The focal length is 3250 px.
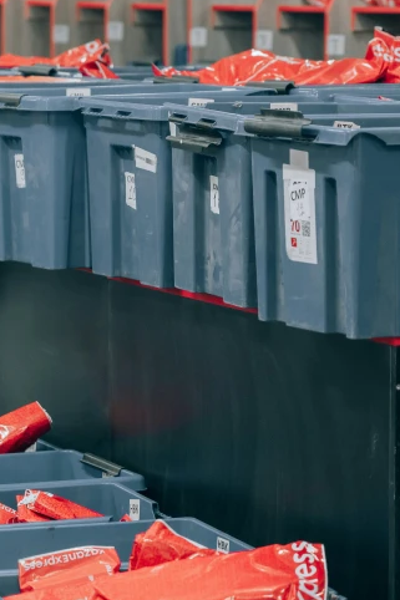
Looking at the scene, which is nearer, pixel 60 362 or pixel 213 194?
pixel 213 194

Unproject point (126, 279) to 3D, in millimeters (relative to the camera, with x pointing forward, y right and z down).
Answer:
(7961, -180, -50)

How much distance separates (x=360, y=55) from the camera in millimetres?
17146

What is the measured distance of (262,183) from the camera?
640 centimetres

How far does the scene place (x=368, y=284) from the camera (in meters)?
5.89

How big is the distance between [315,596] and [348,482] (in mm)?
730

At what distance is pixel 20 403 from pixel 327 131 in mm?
3729

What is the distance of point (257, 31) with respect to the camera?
58.5 ft

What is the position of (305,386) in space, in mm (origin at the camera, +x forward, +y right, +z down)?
(6712, 219, 179)

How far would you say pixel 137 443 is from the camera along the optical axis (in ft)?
26.7

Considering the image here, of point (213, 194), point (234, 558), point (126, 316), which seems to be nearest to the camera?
point (234, 558)

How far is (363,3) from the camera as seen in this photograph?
665 inches

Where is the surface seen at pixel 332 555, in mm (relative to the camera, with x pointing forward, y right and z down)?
(6577, 268, 519)

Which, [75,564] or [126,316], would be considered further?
[126,316]

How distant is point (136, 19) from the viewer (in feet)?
63.6

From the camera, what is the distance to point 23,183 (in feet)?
27.3

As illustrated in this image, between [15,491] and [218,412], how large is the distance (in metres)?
0.54

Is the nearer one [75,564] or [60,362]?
[75,564]

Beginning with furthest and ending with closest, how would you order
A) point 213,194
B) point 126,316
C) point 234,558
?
1. point 126,316
2. point 213,194
3. point 234,558

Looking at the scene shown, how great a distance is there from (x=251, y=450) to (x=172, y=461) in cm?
70

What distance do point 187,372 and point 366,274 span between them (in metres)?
1.79

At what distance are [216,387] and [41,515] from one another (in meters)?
0.49

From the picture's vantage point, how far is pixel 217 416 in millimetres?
7381
